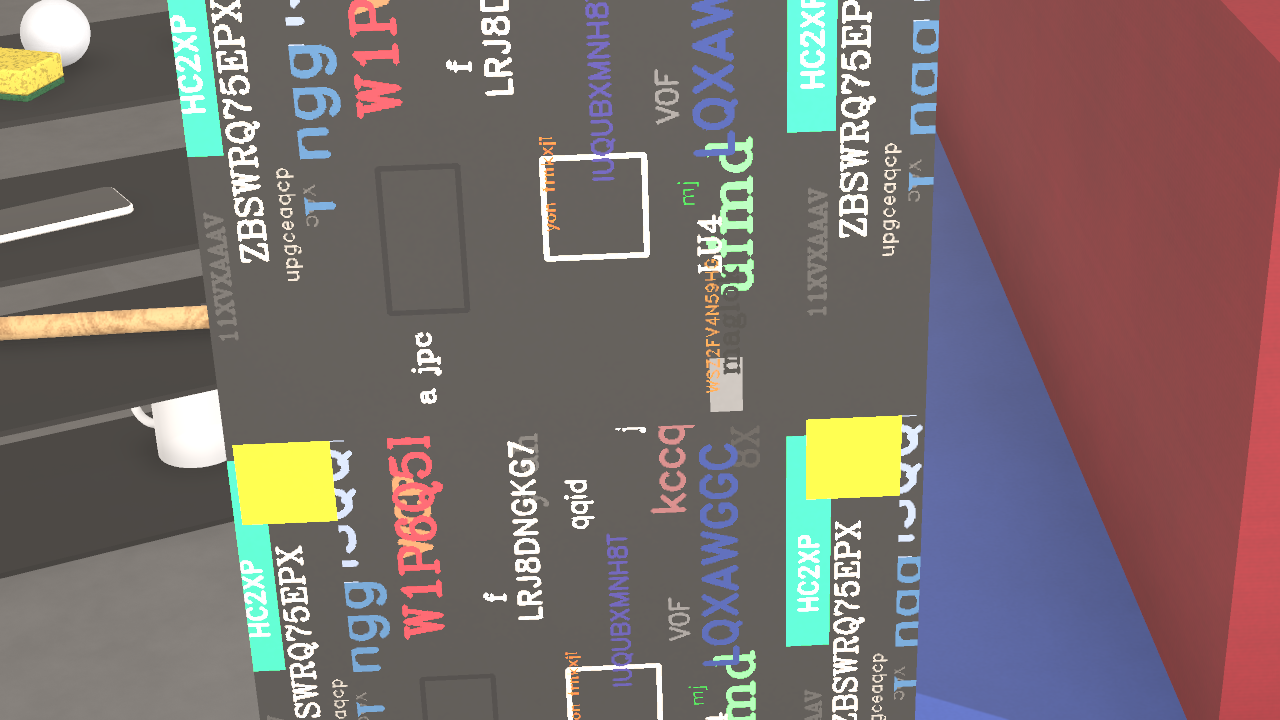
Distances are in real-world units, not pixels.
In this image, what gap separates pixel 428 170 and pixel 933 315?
0.896 feet

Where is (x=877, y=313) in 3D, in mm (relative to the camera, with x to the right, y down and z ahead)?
(30, -6, 265)

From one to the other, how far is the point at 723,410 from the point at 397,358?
4.2 cm

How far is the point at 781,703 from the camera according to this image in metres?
0.290

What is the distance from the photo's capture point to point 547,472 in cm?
27.3

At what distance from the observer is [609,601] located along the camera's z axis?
28.2 cm

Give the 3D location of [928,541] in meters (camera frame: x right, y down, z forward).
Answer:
(0.057, 0.036, 0.413)

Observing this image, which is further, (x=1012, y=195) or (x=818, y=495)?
(x=1012, y=195)

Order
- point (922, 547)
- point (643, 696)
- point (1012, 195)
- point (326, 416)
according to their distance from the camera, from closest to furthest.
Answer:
1. point (326, 416)
2. point (643, 696)
3. point (922, 547)
4. point (1012, 195)

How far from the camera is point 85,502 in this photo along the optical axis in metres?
2.216

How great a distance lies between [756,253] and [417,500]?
0.181ft

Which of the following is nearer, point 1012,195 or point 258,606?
point 258,606

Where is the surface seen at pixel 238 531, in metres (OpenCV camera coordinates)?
(-0.052, 0.022, 0.275)

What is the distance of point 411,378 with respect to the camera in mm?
266

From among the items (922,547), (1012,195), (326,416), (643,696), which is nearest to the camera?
(326,416)

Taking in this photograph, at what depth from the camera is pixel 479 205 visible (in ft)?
0.841

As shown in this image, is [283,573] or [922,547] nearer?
[283,573]

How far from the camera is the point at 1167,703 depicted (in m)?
0.362

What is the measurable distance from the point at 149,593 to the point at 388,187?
6.157ft

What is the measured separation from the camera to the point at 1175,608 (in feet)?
1.192

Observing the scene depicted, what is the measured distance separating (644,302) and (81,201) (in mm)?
1964

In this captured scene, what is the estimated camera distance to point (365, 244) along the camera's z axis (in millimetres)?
258
